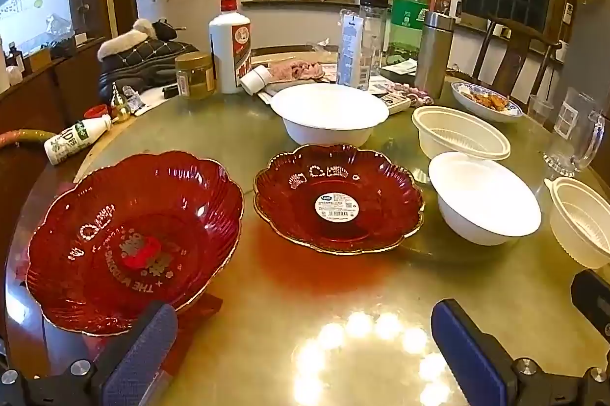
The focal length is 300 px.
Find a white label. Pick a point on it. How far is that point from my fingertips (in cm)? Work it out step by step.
Where the fingertips would meet: at (303, 292), depth: about 13.1 cm
White label: at (336, 207), depth: about 30.1 cm
Ahead = object depth - fingertip depth = 30.1 - 13.1 = 17.0 cm
Right of the fingertips: about 3.2 cm
Down from the fingertips: about -4.1 cm
Total distance = sqrt(ahead^2 + right^2 + down^2) = sqrt(17.0^2 + 3.2^2 + (-4.1)^2) = 17.8 cm
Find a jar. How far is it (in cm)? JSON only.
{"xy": [194, 66], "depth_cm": 46.9}
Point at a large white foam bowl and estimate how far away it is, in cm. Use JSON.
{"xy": [485, 203], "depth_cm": 30.4}
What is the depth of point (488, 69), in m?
1.322
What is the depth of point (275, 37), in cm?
153.6
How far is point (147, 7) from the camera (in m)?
1.412
